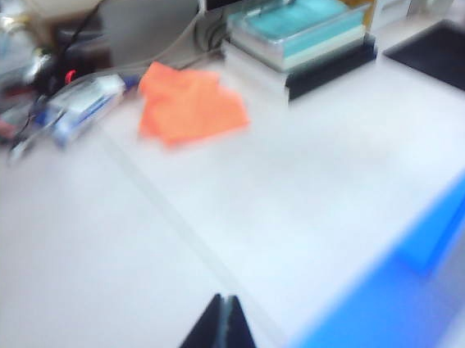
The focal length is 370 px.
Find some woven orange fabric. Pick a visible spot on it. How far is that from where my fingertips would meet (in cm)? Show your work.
Where the fingertips would meet: at (225, 301), depth ≈ 9.5 cm
Woven orange fabric: at (188, 106), depth ≈ 67.9 cm
Ahead = object depth - fingertip depth = 67.9 - 9.5 = 58.4 cm
Right of the fingertips ≈ -12.6 cm
Down from the fingertips ≈ -12.1 cm
Straight-line distance = sqrt(ahead^2 + right^2 + down^2) = sqrt(58.4^2 + (-12.6)^2 + (-12.1)^2) = 61.0 cm
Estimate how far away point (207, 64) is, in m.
0.854
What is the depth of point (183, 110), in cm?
67.3
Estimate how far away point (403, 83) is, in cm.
82.0
